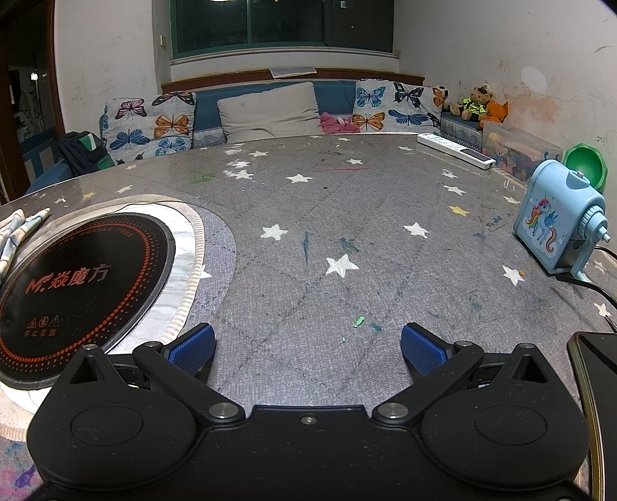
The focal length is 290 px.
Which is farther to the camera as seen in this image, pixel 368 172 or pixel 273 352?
pixel 368 172

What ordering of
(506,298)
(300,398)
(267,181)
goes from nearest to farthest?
(300,398)
(506,298)
(267,181)

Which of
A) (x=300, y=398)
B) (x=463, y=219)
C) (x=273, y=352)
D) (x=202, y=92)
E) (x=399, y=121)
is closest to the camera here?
(x=300, y=398)

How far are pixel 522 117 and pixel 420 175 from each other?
156.5 centimetres

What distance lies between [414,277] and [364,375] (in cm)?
8.8

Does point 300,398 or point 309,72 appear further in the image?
point 309,72

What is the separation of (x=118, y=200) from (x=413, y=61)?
8.722 ft

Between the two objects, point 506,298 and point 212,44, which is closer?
point 506,298

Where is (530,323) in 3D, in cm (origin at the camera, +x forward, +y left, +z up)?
(15.4, -15.2, -4.5)

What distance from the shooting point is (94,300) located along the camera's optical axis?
17.8cm

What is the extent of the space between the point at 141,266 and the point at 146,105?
1644mm

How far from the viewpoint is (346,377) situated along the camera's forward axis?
136 millimetres

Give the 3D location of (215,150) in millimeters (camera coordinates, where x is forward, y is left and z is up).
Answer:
(445, 162, 182)

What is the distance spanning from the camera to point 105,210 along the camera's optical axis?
297 millimetres

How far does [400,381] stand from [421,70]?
2630mm

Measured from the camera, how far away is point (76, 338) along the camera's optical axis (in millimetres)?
147

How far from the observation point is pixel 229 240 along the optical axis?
0.24 meters

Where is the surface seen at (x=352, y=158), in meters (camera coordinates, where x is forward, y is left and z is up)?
(0.401, -0.060, 0.145)

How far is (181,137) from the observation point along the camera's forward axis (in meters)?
1.47

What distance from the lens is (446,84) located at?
68.79 inches

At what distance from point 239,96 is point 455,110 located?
4.618ft

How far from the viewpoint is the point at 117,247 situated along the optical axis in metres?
0.23

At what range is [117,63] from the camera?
49.06 inches
